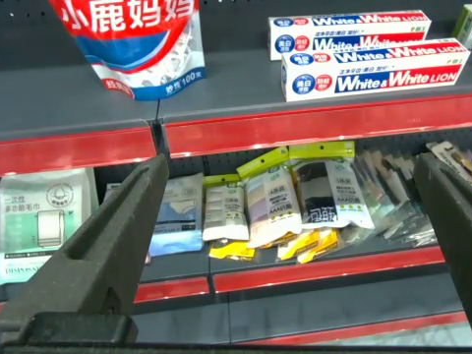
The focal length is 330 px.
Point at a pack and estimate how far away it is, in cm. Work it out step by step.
Location: (301, 33)
Edges: (268, 39), (429, 27)
Span in pixels = sqrt((429 - 268)**2 + (39 - 27)**2) = 161 px
Physical span ~ 20.6 cm
Depth = focal length * physical span / span in pixels = 330 * 20.6 / 161 = 42.2 cm
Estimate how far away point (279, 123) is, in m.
0.357
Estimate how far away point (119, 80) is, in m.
0.376
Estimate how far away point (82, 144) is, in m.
0.353
